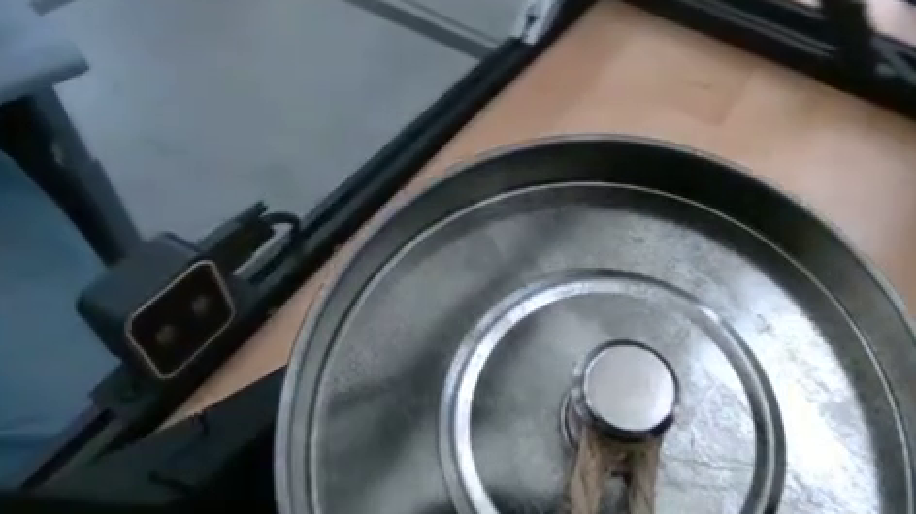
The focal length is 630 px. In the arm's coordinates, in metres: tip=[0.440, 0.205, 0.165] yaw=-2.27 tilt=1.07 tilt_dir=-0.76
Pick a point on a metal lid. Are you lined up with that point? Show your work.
Metal lid: pixel (623, 394)
Where the gripper would land if it went straight down: (594, 364)
Gap right in the picture ≈ -0.002 m
Gap up in the picture ≈ -0.020 m
Picture right, in the arm's axes = (cos(yaw), sin(yaw)) = (cos(-2.27), sin(-2.27)) = (-0.644, -0.765)
Picture up, in the arm's axes = (-sin(yaw), cos(yaw)) = (0.765, -0.644)
Move = gap right × picture right + gap up × picture up = -0.002 × (-0.644, -0.765) + (-0.020) × (0.765, -0.644) = (-0.014, 0.014) m
New position = tip + move = (0.440, 0.205) + (-0.014, 0.014) = (0.426, 0.219) m
Distance to move = √((-0.014)² + 0.014²) = 0.01980 m
Lined up (within 0.02 m)? 0.01980 < 0.02, so yes
